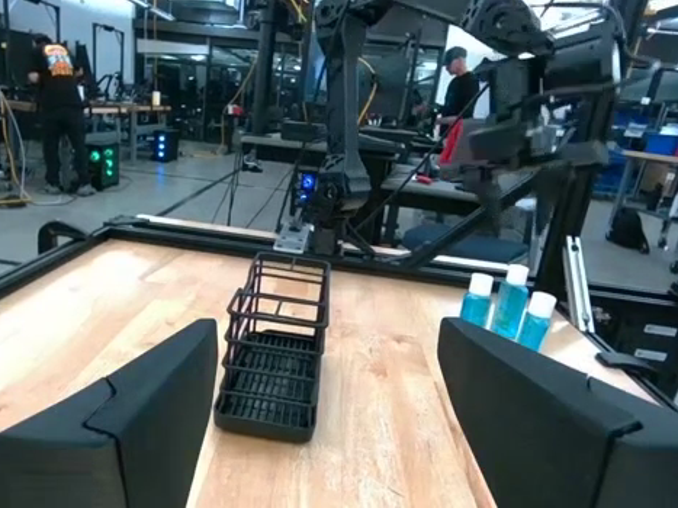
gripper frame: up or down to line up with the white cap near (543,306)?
Move the gripper down.
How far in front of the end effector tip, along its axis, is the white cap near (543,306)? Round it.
About 31 centimetres, forward only.
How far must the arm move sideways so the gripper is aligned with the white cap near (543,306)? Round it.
Best guess: 24 centimetres to the right.
